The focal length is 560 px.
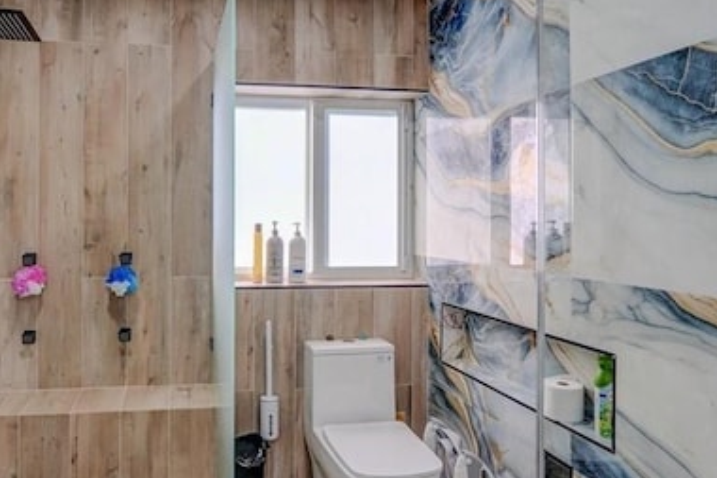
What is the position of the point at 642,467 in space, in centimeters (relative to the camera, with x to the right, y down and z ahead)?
(65, 54, 147)

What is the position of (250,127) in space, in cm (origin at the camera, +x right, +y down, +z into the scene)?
(-57, -58, 281)

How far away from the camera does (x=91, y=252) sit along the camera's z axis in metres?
2.40

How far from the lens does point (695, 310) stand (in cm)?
137

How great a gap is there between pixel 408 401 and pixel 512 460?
68 centimetres

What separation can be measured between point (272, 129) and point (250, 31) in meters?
0.50

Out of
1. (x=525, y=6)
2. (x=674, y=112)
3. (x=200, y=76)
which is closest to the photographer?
(x=674, y=112)

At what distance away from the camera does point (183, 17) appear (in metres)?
2.50

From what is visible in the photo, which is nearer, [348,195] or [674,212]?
[674,212]

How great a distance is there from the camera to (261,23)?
260 cm

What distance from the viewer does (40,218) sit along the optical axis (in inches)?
91.5

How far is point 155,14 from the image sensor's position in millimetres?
2458

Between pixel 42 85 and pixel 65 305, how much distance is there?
1005 mm

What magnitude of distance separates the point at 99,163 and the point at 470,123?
1.67 m

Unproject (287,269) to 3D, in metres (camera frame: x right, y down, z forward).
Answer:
(-0.37, 0.15, 2.76)

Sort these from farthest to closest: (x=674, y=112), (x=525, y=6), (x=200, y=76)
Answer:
(x=200, y=76) > (x=525, y=6) > (x=674, y=112)

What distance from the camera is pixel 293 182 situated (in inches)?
113

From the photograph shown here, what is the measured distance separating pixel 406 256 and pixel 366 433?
959 millimetres

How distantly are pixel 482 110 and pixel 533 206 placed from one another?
54 centimetres

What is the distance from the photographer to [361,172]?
117 inches

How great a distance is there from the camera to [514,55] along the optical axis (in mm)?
2201

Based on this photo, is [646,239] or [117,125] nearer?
[646,239]

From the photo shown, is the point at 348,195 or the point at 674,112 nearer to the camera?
the point at 674,112
